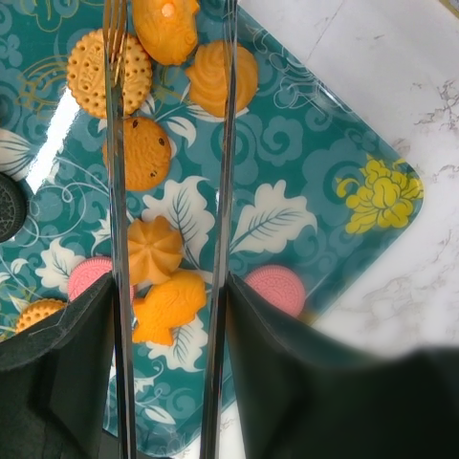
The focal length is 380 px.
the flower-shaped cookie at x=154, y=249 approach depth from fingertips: 5.6 centimetres
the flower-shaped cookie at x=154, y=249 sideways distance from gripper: left by 0.9 centimetres
